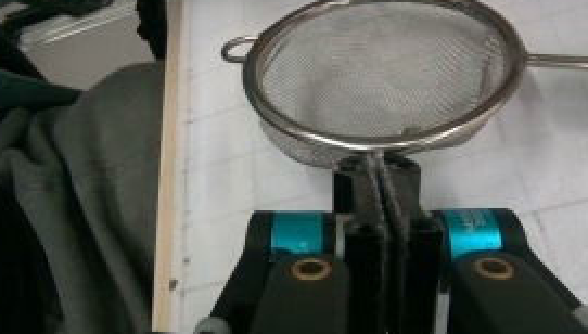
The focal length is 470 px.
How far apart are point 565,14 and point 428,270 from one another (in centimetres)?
10.4

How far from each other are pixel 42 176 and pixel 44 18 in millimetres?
1402

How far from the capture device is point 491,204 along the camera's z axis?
11.5 cm

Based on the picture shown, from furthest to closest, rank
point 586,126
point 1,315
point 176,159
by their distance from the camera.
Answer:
1. point 1,315
2. point 176,159
3. point 586,126

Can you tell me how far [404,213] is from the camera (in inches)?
3.16

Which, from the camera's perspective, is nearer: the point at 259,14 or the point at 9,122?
the point at 259,14

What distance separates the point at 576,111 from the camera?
0.391 ft

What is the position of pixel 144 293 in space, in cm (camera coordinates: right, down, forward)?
(-7.6, 6.5, 24.5)

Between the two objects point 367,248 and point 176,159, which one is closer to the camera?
point 367,248

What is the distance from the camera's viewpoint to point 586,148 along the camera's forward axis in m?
0.114

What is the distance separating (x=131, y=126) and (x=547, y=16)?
0.229 m

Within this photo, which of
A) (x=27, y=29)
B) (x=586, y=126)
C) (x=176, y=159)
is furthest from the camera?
(x=27, y=29)

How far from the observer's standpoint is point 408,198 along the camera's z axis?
84mm

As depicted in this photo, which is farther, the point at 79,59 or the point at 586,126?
the point at 79,59

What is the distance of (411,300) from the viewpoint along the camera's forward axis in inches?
3.01

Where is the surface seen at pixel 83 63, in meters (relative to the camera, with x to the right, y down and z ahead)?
(-0.559, -0.275, 1.297)

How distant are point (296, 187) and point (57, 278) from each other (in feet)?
0.519

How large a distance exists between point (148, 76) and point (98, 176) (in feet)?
0.231

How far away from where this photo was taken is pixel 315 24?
148mm

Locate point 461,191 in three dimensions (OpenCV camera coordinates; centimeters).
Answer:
(4.3, 0.6, 12.0)

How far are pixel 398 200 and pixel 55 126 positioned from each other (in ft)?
0.939

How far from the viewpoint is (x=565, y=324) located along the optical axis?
5.5cm

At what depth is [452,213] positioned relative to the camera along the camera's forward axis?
3.32 inches
